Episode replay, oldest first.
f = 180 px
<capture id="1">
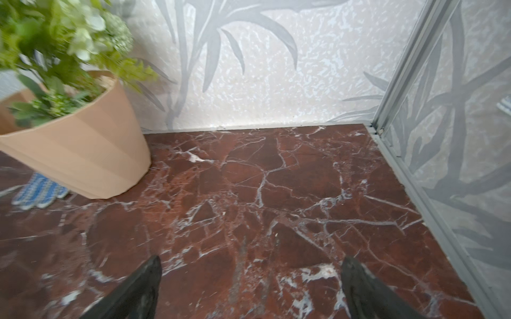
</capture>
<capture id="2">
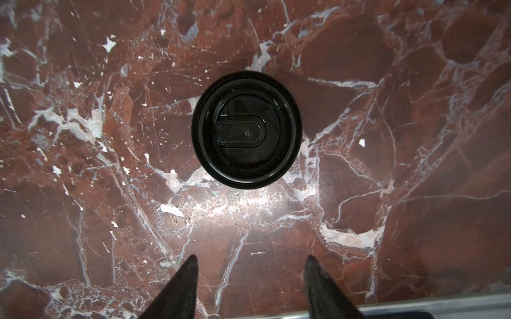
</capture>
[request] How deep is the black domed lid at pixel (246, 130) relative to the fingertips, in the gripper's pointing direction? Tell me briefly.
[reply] Roughly 3.7 inches.
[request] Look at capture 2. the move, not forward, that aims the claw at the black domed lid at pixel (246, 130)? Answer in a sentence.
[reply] Shift it 0.2 inches to the left and 1.5 inches up.
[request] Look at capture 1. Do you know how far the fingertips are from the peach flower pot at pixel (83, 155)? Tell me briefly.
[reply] My estimate: 13.2 inches.
